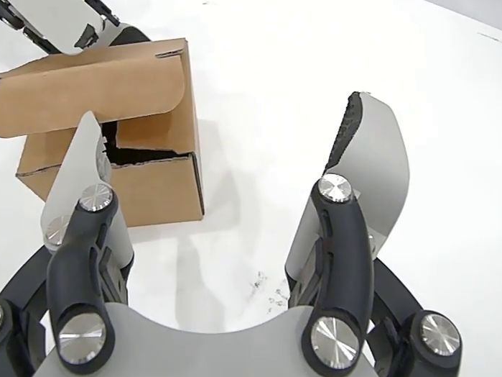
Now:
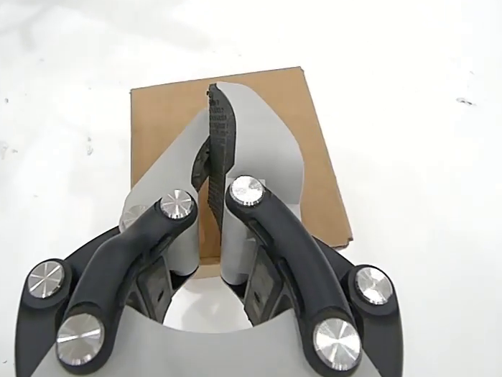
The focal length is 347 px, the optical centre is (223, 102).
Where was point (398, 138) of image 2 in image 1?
[308, 125]
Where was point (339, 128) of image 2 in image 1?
[256, 122]
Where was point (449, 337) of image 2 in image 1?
hidden
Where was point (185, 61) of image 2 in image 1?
hidden
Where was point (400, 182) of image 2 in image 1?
[311, 161]
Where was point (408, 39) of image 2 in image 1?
[314, 46]
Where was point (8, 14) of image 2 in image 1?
out of view
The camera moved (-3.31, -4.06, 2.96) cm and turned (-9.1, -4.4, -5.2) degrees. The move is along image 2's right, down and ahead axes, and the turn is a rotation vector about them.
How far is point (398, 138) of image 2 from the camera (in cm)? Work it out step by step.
Match in image 1: (308, 125)
Lens distortion: too large to triangulate
Depth by eye ≈ 22.5 cm
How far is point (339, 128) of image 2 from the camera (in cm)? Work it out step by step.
Match in image 1: (256, 122)
Lens distortion: small
Corrected for the turn = (256, 122) rotated by (9.1, 4.4, 5.2) degrees = (284, 71)
Shift in y = 71 - 128 = -57 px
Pixels from centre = 71 - 102 = -31 px
Depth = (focal length × move down - pixels from centre × move ahead) / shift = (347 × (-4.06) - (-31) × 2.96) / (-57) = (-1408.82 - (-91.76)) / (-57) = -1317.06 / (-57) = 23.1 cm
